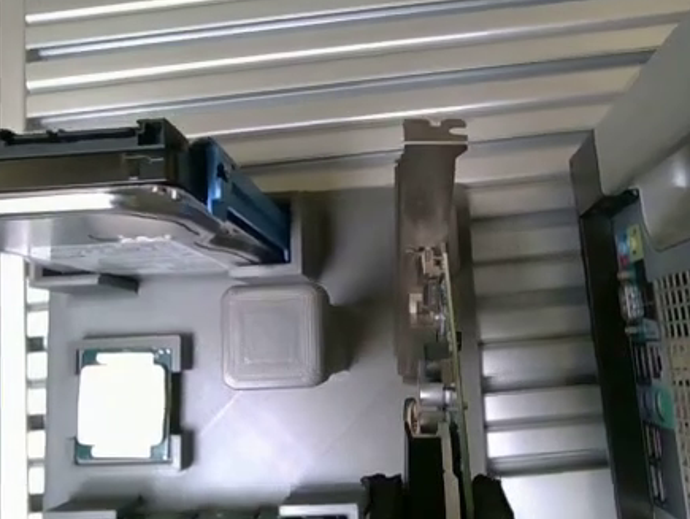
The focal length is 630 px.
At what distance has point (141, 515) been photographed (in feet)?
1.001

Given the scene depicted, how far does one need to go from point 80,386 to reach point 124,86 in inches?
6.45

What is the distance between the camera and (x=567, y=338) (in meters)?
0.304

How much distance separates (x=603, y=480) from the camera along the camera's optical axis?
0.292 meters

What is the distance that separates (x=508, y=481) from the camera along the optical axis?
29.8 centimetres

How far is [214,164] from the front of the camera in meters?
0.195

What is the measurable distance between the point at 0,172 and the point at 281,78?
0.615ft

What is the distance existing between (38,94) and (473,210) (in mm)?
251

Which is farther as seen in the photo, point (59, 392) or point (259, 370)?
point (59, 392)

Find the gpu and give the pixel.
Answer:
[433,305]

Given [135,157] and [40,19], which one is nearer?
[135,157]

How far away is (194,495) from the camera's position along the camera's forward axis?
0.309m

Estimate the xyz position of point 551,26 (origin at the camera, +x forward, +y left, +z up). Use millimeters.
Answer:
(327, -110, 125)

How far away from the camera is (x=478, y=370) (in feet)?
0.999

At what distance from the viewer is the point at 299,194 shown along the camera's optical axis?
28.8cm

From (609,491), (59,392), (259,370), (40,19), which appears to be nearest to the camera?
(259,370)

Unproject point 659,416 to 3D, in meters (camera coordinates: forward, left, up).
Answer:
(0.256, -0.134, -0.067)

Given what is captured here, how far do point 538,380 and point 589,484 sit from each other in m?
0.055
